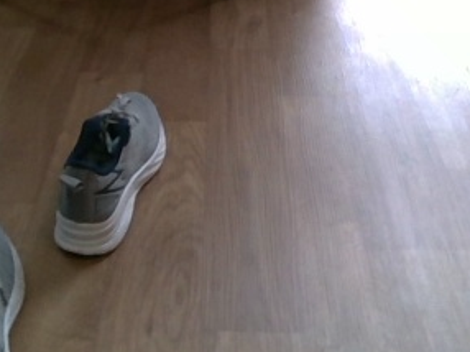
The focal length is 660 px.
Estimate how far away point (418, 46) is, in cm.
112.2
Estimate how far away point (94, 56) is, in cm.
107.9
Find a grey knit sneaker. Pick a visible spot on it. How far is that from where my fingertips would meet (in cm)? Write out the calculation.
Where the fingertips would meet: at (258, 233), depth ≈ 10.0 cm
Grey knit sneaker: at (120, 148), depth ≈ 73.3 cm
Forward = object depth - fingertip depth = 73.3 - 10.0 = 63.3 cm
Right of the fingertips ≈ -10.5 cm
Down from the fingertips ≈ 4.7 cm
Straight-line distance = √(forward² + right² + down²) = √(63.3² + (-10.5)² + 4.7²) = 64.3 cm
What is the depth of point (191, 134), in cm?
91.0
